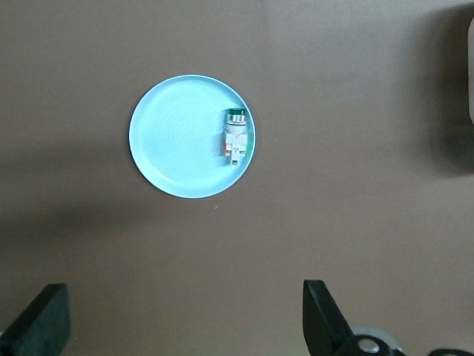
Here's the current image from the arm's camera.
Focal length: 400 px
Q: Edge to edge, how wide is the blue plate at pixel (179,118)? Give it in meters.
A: About 0.185 m, judging by the image.
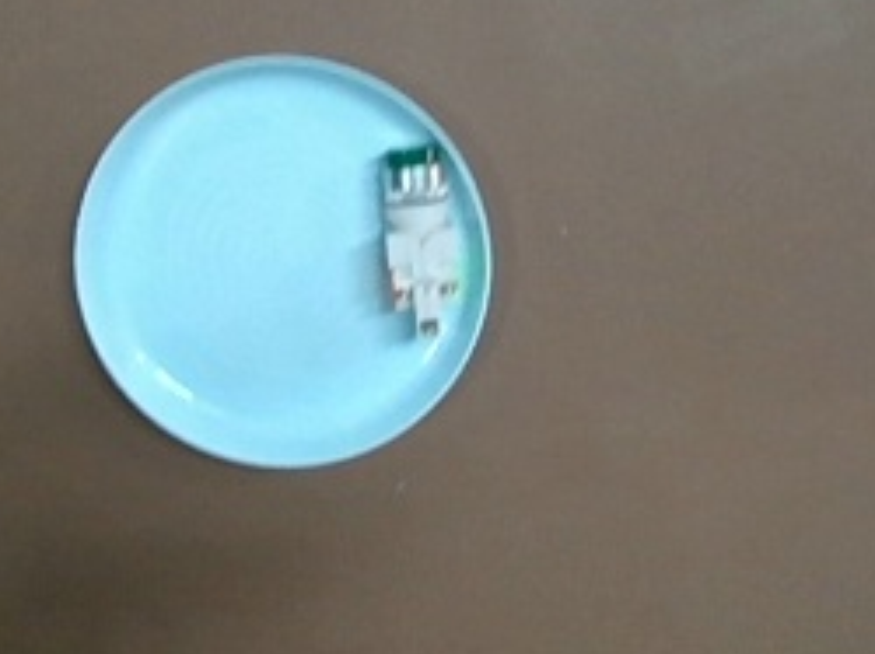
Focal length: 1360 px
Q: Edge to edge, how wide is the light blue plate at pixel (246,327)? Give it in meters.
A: About 0.187 m, judging by the image.
